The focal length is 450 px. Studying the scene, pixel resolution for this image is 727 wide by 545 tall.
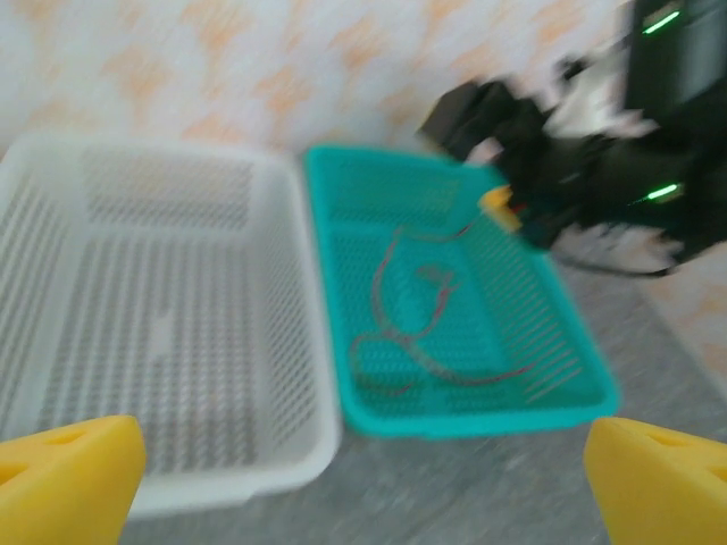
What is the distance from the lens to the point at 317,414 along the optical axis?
1.043 ft

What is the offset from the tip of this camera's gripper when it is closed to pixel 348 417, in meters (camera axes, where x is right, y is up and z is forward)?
(-0.008, -0.069, 0.229)

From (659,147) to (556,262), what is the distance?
0.462 m

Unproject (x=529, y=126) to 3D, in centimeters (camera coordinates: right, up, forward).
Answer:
(12.0, 10.2, 30.9)

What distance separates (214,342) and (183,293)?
0.067m

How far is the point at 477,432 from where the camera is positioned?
1.115ft

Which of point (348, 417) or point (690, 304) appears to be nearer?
point (348, 417)

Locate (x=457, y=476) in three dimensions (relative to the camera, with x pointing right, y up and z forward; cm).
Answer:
(9.4, -19.2, 42.2)

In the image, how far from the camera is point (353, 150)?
541 mm

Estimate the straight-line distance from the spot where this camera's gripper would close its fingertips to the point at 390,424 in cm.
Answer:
24.3

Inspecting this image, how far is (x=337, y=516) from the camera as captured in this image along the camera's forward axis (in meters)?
0.372

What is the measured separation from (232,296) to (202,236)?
91 millimetres

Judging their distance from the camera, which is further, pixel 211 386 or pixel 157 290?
pixel 157 290

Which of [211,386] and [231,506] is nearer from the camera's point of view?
[231,506]

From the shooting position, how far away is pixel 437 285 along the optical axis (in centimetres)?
57.4

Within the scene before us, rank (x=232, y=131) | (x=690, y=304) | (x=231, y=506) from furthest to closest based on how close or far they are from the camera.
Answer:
(x=690, y=304) → (x=232, y=131) → (x=231, y=506)

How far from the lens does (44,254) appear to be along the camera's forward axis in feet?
1.354

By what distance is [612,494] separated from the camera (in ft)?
0.281

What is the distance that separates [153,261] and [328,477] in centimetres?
28.7

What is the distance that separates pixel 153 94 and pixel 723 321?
82.5 centimetres

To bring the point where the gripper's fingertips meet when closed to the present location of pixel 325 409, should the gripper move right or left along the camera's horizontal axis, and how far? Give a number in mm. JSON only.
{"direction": "left", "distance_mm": 24}

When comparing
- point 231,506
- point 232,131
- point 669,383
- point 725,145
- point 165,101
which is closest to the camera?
point 725,145

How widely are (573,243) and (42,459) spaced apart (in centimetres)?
77.4

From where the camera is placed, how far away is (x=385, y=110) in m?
0.529

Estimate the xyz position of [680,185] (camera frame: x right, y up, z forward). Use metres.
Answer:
(0.167, 0.045, 0.228)

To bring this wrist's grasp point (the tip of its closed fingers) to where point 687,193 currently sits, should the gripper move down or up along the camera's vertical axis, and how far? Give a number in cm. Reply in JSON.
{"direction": "up", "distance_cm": 7.6}

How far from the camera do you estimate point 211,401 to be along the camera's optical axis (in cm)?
40.0
